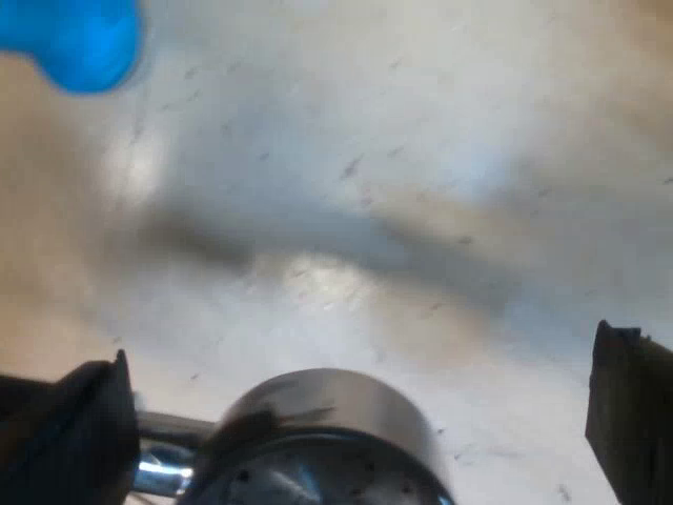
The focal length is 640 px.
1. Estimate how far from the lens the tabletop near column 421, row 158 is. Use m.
0.246 metres
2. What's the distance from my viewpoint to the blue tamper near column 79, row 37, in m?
0.248 metres
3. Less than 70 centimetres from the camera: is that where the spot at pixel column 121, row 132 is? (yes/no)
yes
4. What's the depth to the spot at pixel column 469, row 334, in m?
0.253 metres
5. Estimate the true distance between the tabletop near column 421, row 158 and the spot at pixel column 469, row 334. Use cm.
7.1 centimetres
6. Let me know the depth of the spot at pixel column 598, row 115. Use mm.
227 millimetres
